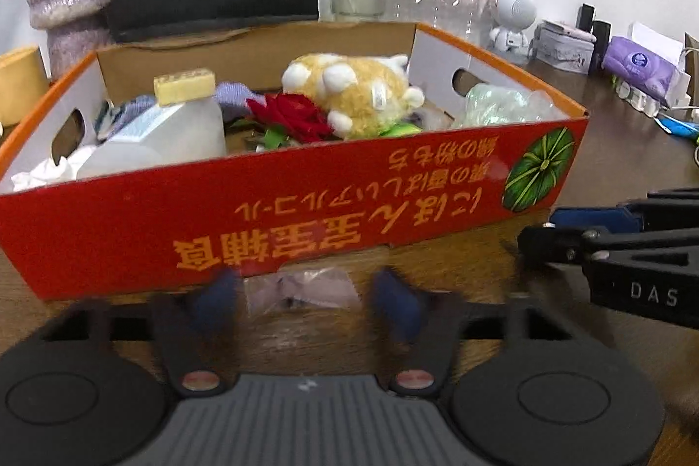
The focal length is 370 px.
(1) What's the end-to-end length of the red flower at (295, 113)?
Solution: ~4.5cm
(2) Quick check: how far is the cardboard box at (159, 228) from the yellow mug at (10, 82)?
Solution: ~36.2cm
(3) Would you say the yellow mug or the red flower at (295, 113) is farther from the camera?
Solution: the yellow mug
